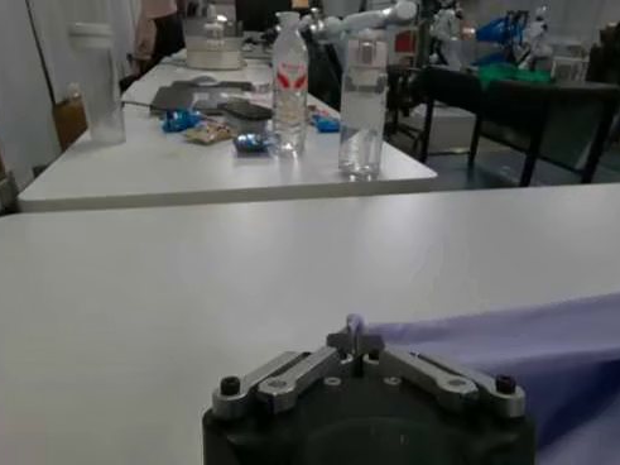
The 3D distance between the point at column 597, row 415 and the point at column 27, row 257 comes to 0.47 m.
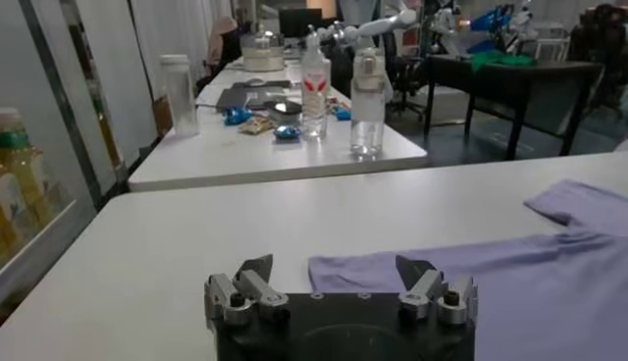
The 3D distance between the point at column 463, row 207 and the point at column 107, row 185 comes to 2.02 m.
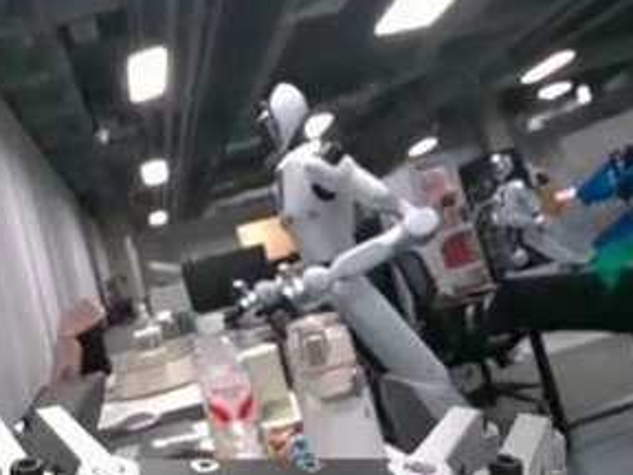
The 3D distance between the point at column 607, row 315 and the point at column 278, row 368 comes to 1.83 m.
